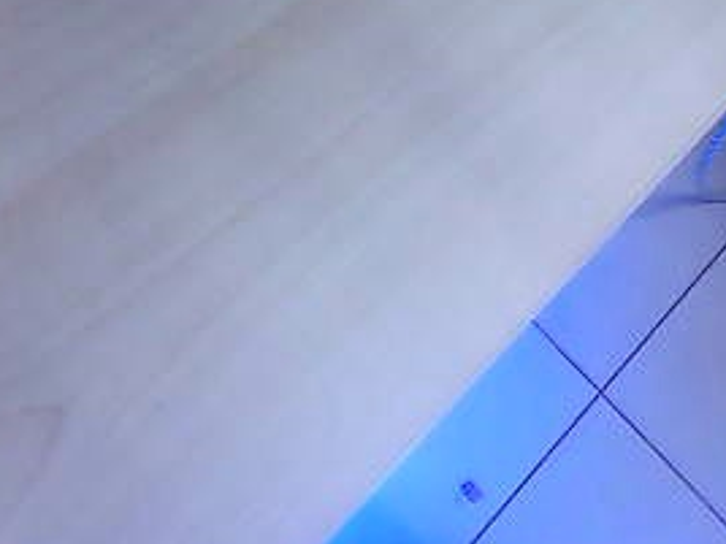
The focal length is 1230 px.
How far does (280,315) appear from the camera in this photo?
0.277m

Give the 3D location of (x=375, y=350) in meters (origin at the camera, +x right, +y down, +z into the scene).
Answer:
(0.003, 0.017, 0.281)

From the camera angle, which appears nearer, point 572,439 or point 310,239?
point 310,239

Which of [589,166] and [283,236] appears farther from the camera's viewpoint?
[589,166]

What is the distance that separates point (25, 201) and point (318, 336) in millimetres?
67

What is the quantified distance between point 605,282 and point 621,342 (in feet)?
0.190

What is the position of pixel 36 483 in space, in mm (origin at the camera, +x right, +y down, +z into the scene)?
(-61, 39, 253)

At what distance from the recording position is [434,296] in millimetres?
289

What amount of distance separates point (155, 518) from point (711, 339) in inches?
38.19

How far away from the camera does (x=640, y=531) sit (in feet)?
3.501

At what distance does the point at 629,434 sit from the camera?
3.596 ft

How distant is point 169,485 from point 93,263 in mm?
49

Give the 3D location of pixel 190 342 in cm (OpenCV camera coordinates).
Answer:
(-3.5, 1.4, 27.0)

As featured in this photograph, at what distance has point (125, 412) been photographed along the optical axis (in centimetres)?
26.2

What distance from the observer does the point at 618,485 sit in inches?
42.36

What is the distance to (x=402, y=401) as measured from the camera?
27.9 cm

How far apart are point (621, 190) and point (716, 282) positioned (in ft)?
2.971

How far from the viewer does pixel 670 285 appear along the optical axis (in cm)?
116.0

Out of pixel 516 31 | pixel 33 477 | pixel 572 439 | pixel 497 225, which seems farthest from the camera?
pixel 572 439

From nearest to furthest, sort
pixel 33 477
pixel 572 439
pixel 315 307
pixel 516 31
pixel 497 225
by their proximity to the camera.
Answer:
pixel 33 477 < pixel 315 307 < pixel 497 225 < pixel 516 31 < pixel 572 439

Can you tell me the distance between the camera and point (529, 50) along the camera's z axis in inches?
12.62

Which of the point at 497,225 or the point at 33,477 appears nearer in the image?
the point at 33,477

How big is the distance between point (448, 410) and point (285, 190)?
2.44 inches
